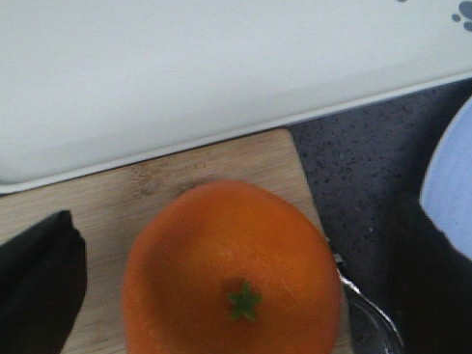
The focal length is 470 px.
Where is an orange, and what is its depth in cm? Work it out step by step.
Location: (231, 285)
Opposite edges: (123, 289), (340, 289)
Apparent size = 340 - 123 = 217 px
Real size: about 6.9 cm
Distance from the camera = focal length * real size / apparent size = 470 * 6.9 / 217 = 14.9 cm
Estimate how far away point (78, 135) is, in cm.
22.1
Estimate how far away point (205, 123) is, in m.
0.23
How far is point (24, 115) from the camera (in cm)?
22.2
